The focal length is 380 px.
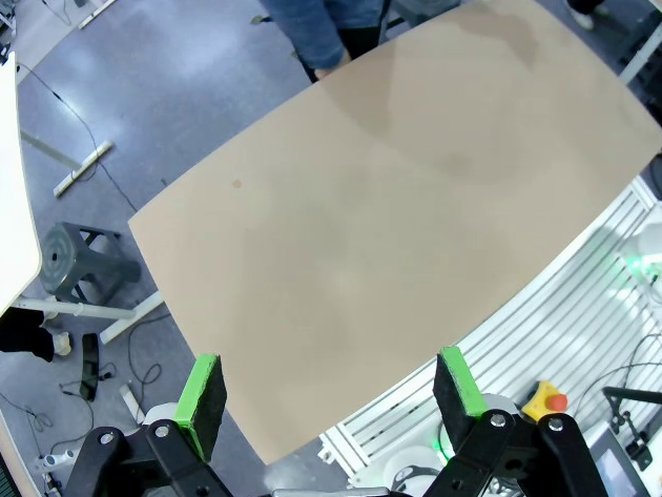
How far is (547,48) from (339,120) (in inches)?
22.47

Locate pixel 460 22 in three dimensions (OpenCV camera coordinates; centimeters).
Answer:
(32.0, -56.0, 79.2)

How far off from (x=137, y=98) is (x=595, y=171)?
2302 mm

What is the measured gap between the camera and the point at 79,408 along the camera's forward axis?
161.7 centimetres

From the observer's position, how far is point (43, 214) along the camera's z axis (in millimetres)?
1908

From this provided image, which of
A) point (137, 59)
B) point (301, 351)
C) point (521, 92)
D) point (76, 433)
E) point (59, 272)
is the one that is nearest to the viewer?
point (301, 351)

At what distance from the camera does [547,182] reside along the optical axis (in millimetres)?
681

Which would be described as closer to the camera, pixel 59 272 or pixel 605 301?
pixel 605 301

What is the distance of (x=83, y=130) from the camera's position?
1999mm

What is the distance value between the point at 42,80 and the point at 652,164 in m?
4.22

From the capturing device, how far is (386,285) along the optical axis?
0.68 metres

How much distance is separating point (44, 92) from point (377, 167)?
2927mm

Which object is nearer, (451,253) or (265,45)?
(451,253)

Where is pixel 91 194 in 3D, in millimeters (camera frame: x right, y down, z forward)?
(-1366, -313, 1874)

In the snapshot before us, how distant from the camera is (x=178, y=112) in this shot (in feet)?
6.25

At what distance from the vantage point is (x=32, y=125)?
2.12 meters

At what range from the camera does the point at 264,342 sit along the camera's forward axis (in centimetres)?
68.4

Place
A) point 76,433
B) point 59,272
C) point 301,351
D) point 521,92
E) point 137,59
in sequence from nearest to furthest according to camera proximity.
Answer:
point 301,351
point 521,92
point 59,272
point 76,433
point 137,59

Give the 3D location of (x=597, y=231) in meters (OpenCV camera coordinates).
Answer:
(0.655, -0.045, 0.778)

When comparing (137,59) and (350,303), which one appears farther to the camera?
(137,59)

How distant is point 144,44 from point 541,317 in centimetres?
266.2

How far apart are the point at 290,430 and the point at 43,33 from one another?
361.5 cm

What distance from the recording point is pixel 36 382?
5.526ft
